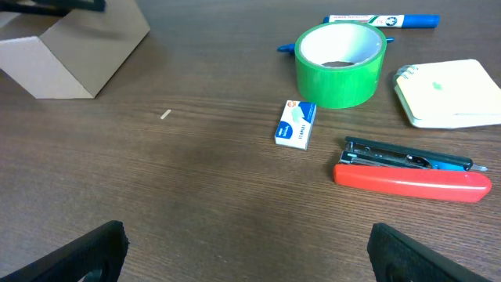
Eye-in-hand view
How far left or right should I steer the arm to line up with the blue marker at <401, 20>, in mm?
Right by 196 mm.
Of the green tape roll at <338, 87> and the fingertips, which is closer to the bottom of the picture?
The fingertips.
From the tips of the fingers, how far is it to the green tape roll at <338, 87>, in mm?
201 mm.
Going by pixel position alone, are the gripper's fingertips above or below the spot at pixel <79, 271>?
Above.
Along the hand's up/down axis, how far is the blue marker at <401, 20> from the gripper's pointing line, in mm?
Up by 77 mm.
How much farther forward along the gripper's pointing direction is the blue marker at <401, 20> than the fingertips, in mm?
290 mm.
